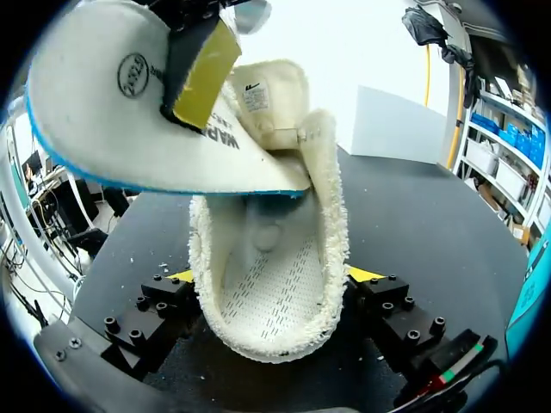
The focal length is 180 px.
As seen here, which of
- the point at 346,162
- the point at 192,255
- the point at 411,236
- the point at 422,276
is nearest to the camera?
the point at 192,255

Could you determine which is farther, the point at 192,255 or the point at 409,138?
the point at 409,138

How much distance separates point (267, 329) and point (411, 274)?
12.0cm

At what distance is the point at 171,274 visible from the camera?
115 mm

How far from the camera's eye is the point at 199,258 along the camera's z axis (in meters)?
0.08

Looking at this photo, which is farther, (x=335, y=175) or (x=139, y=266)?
(x=139, y=266)

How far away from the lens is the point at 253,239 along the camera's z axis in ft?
0.42

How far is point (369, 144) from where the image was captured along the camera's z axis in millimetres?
316

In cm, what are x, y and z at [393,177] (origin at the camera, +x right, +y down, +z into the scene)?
(19.2, -4.4, 25.3)

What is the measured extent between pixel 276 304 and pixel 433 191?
30.7 cm

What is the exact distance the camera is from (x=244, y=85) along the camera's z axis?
13.3cm

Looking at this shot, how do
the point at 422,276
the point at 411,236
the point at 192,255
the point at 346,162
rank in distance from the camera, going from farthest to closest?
1. the point at 346,162
2. the point at 411,236
3. the point at 422,276
4. the point at 192,255

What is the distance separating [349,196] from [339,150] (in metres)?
0.18

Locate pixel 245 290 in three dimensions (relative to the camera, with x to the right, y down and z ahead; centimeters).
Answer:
(-1.8, 5.0, 9.7)

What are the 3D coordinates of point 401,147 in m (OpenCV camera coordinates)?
(0.274, -0.125, 0.318)

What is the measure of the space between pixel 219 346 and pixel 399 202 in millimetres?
238

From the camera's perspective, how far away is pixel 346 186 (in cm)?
22.6

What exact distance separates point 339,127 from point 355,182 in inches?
7.71

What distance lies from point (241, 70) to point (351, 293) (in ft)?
0.60

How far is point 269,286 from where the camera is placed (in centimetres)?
10.0

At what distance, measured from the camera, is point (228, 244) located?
10.8 cm

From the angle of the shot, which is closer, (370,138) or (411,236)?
(411,236)

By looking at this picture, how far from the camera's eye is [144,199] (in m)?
0.20
